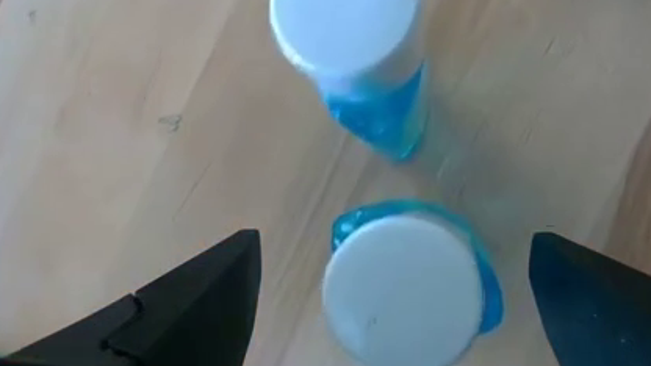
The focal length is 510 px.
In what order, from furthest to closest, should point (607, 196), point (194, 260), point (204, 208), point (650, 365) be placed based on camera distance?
1. point (204, 208)
2. point (607, 196)
3. point (194, 260)
4. point (650, 365)

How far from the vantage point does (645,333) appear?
0.069m

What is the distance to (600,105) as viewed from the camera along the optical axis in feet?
0.495

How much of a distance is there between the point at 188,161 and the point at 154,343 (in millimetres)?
123

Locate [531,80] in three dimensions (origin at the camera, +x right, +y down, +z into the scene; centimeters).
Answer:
(6.5, -3.2, 15.6)

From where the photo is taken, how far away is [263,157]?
0.175 m

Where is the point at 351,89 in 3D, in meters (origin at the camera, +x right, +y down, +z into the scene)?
(0.004, -0.016, 0.085)

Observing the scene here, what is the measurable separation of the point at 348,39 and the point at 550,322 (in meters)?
0.066

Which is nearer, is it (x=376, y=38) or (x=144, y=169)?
(x=376, y=38)

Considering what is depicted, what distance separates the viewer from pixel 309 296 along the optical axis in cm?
17.0

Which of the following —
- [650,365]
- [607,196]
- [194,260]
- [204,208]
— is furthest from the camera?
[204,208]

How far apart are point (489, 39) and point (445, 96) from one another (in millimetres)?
23

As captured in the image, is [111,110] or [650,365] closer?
[650,365]

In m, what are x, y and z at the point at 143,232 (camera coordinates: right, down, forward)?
(-0.065, 0.018, 0.184)

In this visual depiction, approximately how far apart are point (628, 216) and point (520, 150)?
3.7 centimetres

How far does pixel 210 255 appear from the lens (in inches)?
3.70

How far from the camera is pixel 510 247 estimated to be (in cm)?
15.6

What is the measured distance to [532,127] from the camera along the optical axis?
15.5 cm

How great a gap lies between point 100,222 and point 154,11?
79 mm

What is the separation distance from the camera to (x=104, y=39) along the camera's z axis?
0.191 metres

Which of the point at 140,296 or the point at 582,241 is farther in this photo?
the point at 582,241

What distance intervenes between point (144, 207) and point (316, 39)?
0.127 metres

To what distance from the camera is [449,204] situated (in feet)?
0.526
